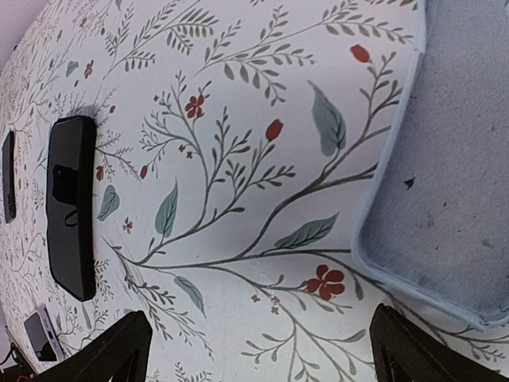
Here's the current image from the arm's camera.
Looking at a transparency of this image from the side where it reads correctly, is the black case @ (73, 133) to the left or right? left
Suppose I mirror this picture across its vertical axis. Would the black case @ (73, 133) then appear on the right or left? right
